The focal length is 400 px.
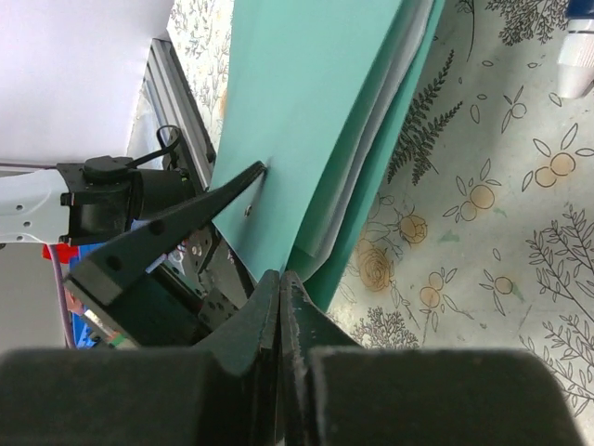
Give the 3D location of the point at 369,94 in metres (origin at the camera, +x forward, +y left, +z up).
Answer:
(0.165, -0.030, 0.052)

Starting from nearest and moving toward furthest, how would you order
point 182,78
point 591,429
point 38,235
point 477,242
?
point 591,429, point 477,242, point 38,235, point 182,78

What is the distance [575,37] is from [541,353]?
0.128 metres

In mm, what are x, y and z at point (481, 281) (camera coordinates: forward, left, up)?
(199, -90, -28)

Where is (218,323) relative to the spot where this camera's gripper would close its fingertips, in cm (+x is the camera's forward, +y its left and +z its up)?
(7.6, 3.8, -3.7)

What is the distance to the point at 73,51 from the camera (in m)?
0.609

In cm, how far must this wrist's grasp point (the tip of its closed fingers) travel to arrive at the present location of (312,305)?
4.6

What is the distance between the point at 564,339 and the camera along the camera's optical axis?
0.169 meters

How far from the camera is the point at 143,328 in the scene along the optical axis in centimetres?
17.5

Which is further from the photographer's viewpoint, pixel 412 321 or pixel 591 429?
pixel 412 321

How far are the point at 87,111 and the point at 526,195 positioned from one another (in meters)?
0.720

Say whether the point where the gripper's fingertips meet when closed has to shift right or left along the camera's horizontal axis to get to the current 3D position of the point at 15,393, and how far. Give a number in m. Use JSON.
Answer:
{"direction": "left", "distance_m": 0.016}

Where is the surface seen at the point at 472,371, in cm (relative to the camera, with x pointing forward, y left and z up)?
(3.2, -1.4, -1.2)

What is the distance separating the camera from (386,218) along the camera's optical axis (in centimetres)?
24.7

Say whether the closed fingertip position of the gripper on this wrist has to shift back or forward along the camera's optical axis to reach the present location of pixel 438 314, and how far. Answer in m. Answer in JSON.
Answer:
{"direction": "forward", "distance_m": 0.069}

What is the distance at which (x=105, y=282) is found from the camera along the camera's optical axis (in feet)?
0.540

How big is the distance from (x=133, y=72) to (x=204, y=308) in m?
0.586

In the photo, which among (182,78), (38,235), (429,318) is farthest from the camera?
(182,78)

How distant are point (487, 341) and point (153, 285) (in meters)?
0.166

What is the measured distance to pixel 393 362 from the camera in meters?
0.033

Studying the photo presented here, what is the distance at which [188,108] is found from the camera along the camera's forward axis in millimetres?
529

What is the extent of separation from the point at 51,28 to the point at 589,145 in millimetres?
676

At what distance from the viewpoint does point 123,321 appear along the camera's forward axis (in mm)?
169

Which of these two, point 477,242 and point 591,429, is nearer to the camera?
point 591,429

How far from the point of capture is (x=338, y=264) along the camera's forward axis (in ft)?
0.612

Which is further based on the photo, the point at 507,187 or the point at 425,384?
the point at 507,187
